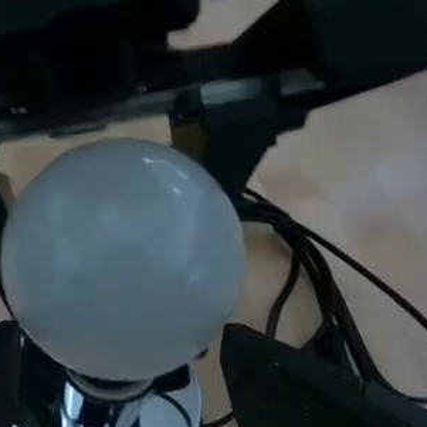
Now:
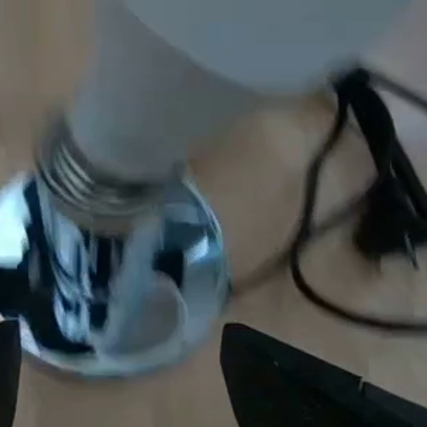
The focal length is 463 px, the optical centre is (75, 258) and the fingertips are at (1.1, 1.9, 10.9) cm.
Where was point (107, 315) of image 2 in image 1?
out of view
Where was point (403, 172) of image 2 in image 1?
[342, 319]
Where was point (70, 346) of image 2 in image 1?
out of view
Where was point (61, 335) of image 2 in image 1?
out of view
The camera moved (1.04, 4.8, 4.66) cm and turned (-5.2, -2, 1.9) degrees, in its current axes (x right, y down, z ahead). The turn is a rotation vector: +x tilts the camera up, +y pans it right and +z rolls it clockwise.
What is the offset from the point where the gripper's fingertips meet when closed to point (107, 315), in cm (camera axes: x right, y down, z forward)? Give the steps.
Match in image 1: out of view, so can't triangulate
Depth ~ 18.3 cm
Right of the camera = (x - centre x) * depth / focal length = (107 - 75) * 18.3 / 463 = 1.3 cm
Down from the camera = (y - centre y) * depth / focal length = (315 - 258) * 18.3 / 463 = 2.3 cm
From the fingertips = (right, down, depth) - fingertips = (1.3, 2.3, 18.3) - (1.1, 1.9, 10.9) = (0.2, 0.4, 7.4) cm
Between the fingers? no
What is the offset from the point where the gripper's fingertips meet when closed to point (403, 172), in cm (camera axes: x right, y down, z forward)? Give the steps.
Match in image 1: (342, 319)
Lens distortion: small
Corrected for the turn = (342, 319) rotated by (5.2, 2, -1.9) degrees = (363, 268)
Parallax in y = 268 - 172 = 96 px
Pixels from centre = 268 - 258 = 10 px
Depth = (focal length * move down - pixels from centre * move ahead) / parallax = (463 * 4.8 - 10 * 4.66) / 96 = (2222.4 - 46.6) / 96 = 2175.8 / 96 = 22.7 cm
Right of the camera ~ 16.3 cm
Down from the camera ~ -4.3 cm
From the fingertips = (right, down, depth) - fingertips = (16.3, -4.3, 22.7) - (1.1, 1.9, 10.9) = (15.2, -6.2, 11.8) cm
Between the fingers? no
